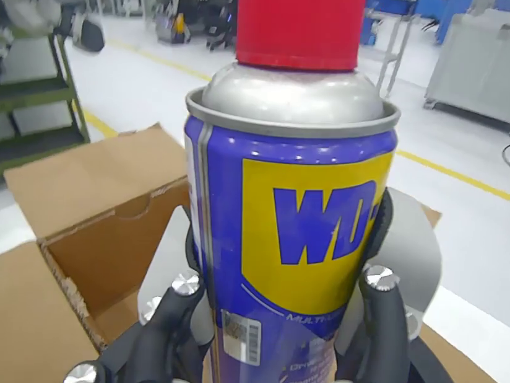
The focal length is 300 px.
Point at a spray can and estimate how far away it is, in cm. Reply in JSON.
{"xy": [290, 140], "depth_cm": 6.8}
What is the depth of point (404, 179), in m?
1.95
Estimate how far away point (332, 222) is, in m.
0.08
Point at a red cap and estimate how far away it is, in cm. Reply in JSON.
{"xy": [301, 2], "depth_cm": 6.6}
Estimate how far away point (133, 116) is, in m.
2.31
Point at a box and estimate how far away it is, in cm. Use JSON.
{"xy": [1, 331], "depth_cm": 24.0}
